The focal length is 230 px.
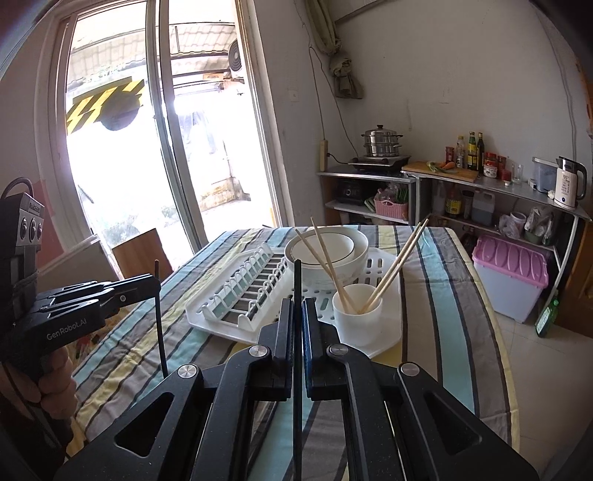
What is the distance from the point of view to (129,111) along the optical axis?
829 millimetres

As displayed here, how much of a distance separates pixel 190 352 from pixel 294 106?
1.514 meters

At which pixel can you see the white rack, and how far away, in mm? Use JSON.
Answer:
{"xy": [222, 318], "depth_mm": 388}

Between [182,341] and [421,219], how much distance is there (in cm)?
139.0

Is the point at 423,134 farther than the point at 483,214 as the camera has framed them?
Yes

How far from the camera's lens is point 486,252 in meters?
0.965

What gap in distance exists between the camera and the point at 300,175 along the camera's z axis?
153.0 cm

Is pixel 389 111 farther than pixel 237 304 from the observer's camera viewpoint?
Yes

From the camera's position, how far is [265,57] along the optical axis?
42.43 inches

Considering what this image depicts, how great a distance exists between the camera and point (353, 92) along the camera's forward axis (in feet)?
4.811

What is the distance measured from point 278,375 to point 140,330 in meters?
0.466

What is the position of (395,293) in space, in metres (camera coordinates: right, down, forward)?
(0.169, 0.075, 0.353)

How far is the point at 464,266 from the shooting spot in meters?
0.390

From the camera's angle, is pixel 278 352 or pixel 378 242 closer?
pixel 278 352

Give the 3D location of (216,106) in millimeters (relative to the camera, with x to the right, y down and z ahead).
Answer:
(-1086, -1970, 2584)

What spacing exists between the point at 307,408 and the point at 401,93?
1849 mm

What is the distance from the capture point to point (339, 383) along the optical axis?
0.066 m

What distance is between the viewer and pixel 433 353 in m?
0.250
